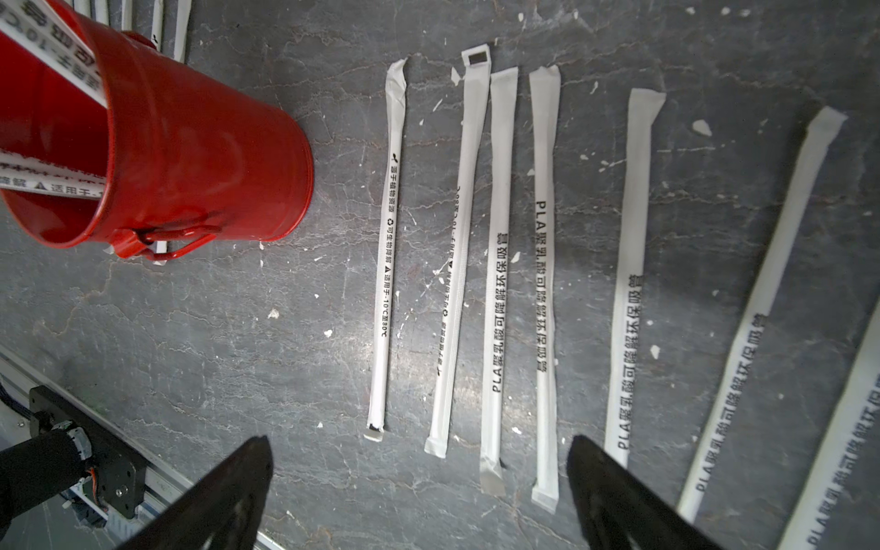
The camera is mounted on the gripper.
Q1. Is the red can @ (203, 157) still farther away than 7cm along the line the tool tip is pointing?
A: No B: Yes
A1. B

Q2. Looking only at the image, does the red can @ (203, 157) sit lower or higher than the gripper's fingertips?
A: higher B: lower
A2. A

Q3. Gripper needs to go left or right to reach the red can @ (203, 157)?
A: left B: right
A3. A

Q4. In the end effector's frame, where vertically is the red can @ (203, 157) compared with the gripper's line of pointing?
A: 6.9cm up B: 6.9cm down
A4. A

